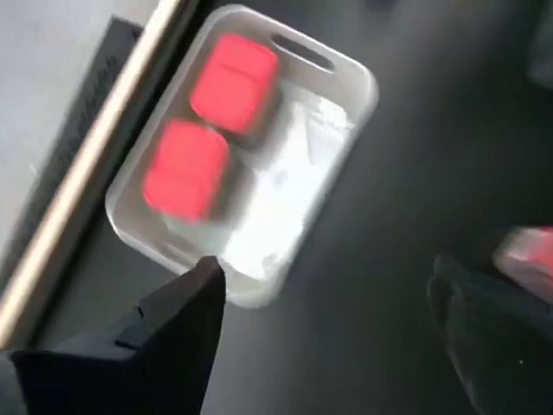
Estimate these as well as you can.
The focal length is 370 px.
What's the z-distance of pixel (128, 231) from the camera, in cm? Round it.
27 centimeters

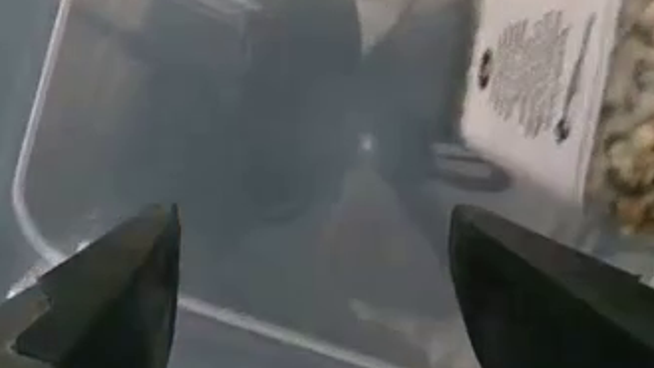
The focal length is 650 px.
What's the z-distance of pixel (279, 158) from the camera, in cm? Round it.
19 centimeters

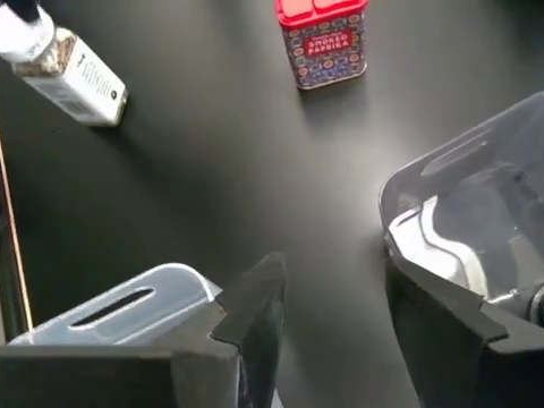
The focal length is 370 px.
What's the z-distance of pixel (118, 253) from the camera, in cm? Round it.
34 centimeters

